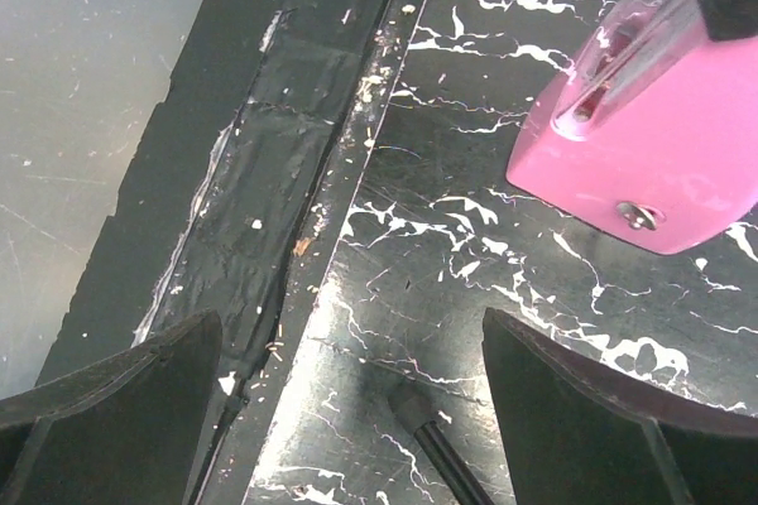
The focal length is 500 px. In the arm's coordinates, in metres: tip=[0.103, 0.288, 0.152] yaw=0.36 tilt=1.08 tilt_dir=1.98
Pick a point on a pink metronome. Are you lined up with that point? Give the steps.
Pink metronome: at (638, 142)
Going straight down, the gripper lands at: (375, 343)
Offset right in the image ≈ 0.112 m
Offset up in the image ≈ 0.075 m
Image right, in the arm's axes = (cos(yaw), sin(yaw)) = (cos(0.36), sin(0.36)) = (0.936, 0.352)
Image up, in the arm's axes = (-sin(yaw), cos(yaw)) = (-0.352, 0.936)
Move = offset right * image right + offset up * image up = 0.112 * (0.936, 0.352) + 0.075 * (-0.352, 0.936) = (0.078, 0.110) m
Target = tip + move = (0.103, 0.288) + (0.078, 0.110) = (0.181, 0.398) m
Length of the move = sqrt(0.078^2 + 0.110^2) = 0.135 m
Lined up (within 0.02 m)? 0.135 >= 0.02, so no
